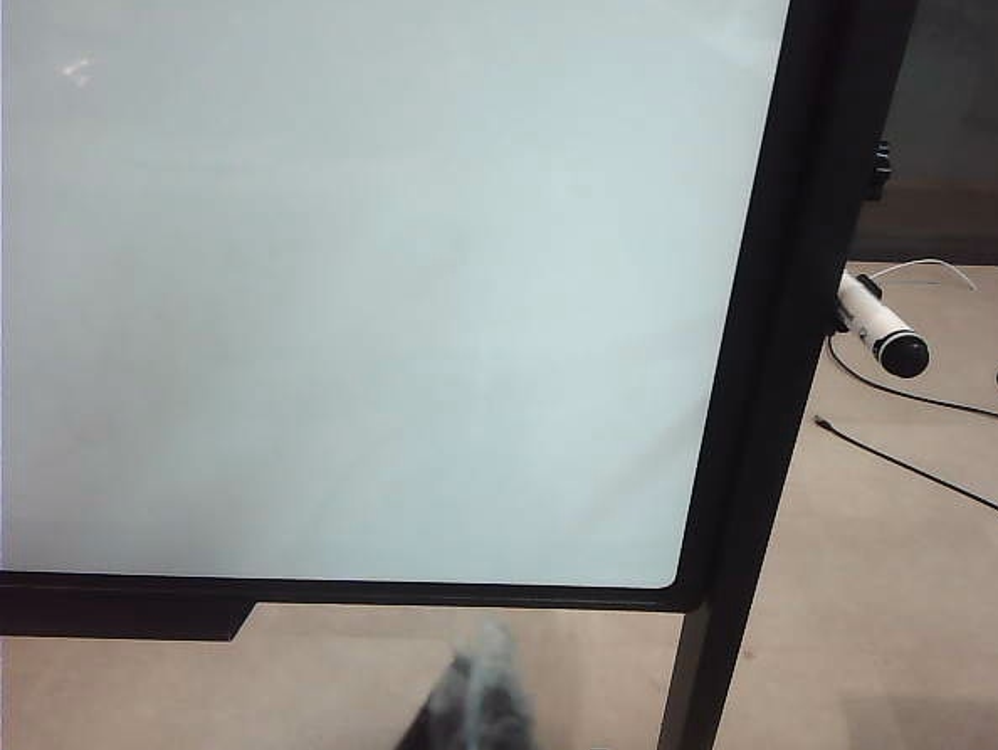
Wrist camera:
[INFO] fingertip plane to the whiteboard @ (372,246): 208 mm
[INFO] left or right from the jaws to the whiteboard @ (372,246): left
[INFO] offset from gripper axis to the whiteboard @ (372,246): left 62 mm and down 29 mm
